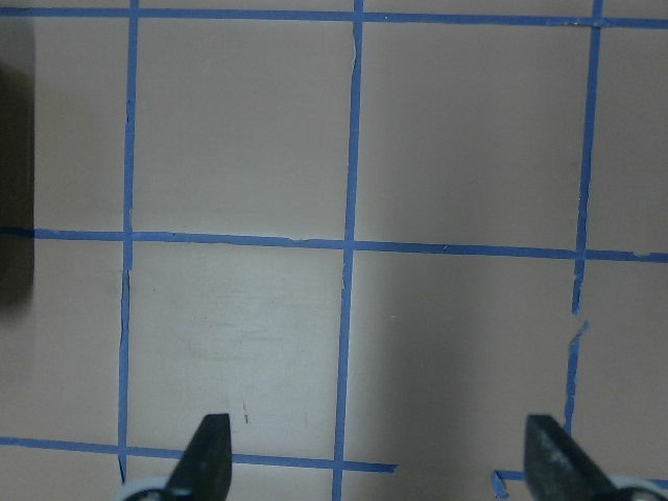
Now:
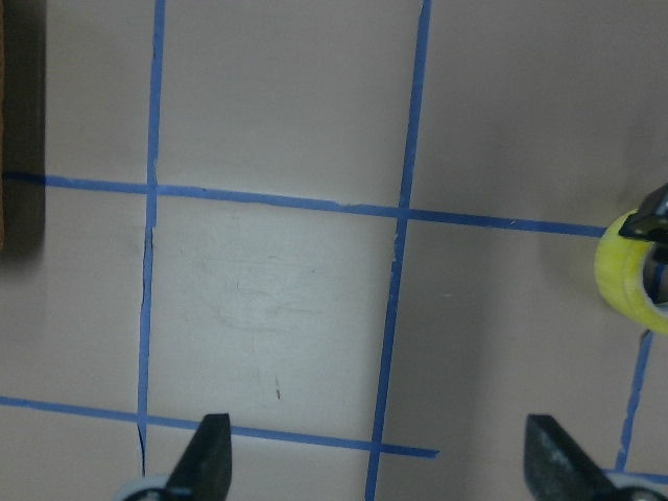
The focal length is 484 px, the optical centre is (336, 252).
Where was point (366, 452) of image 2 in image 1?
[330, 471]
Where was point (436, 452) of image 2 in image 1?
[395, 466]
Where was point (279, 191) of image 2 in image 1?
[239, 232]
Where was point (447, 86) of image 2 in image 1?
[378, 134]
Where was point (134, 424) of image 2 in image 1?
[115, 456]
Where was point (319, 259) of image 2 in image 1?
[278, 290]
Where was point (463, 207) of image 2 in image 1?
[401, 237]
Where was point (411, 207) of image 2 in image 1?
[356, 239]
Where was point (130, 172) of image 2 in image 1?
[109, 222]
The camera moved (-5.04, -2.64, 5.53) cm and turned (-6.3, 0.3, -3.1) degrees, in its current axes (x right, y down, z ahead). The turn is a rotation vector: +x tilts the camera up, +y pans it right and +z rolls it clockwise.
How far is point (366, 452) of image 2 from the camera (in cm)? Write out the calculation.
Match in image 1: (330, 471)
Lens distortion: small
With the camera's turn undone = (330, 471) rotated by (6.3, -0.3, 3.1) degrees = (318, 409)
Parallax in x = 318 - 366 = -48 px
Pixels from centre = 318 - 336 = -18 px
Depth = (focal length * move right - pixels from centre * move ahead) / parallax = (484 * (-5.04) - (-18) * 5.53) / (-48) = (-2439.36 - (-99.54)) / (-48) = -2339.82 / (-48) = 48.7 cm
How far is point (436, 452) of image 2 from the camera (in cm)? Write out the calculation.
Match in image 1: (395, 466)
Lens distortion: small
With the camera's turn undone = (395, 466) rotated by (6.3, -0.3, 3.1) degrees = (380, 408)
Parallax in x = 380 - 436 = -56 px
Pixels from centre = 380 - 336 = 44 px
Depth = (focal length * move right - pixels from centre * move ahead) / parallax = (484 * (-5.04) - 44 * 5.53) / (-56) = (-2439.36 - 243.32) / (-56) = -2682.68 / (-56) = 47.9 cm
